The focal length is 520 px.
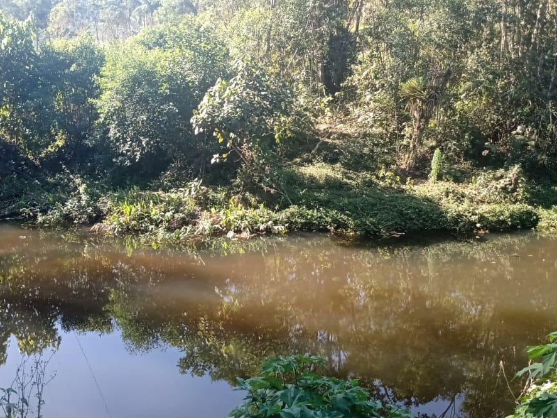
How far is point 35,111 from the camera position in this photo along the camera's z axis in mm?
14505

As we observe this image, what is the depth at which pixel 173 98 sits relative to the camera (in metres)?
13.4

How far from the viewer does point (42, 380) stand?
5081 mm

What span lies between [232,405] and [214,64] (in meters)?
10.5

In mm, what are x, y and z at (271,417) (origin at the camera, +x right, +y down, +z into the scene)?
(-39, 1130, 2836)

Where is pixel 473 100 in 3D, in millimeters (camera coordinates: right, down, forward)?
(5286, -2953, 14563)

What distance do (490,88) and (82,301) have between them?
1156 centimetres

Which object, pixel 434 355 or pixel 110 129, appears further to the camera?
pixel 110 129

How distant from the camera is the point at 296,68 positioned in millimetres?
17427

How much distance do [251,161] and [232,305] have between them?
5.84m

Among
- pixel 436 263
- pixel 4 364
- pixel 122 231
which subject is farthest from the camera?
pixel 122 231

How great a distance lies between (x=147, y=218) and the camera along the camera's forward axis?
11580 millimetres

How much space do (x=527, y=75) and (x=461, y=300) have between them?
8421 mm

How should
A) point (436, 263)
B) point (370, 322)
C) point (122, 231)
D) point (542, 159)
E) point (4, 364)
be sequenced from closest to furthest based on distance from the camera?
1. point (4, 364)
2. point (370, 322)
3. point (436, 263)
4. point (122, 231)
5. point (542, 159)

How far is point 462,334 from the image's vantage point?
20.8 feet

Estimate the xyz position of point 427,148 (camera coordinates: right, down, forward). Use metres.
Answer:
(4.13, -1.69, 14.80)

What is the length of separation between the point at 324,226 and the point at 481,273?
350cm

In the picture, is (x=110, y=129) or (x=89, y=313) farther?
(x=110, y=129)

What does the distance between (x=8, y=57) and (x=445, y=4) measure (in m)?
12.1

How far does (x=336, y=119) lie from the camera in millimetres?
16146

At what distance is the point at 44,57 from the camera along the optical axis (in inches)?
589

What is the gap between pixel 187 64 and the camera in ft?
44.2

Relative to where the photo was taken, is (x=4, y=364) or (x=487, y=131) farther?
(x=487, y=131)
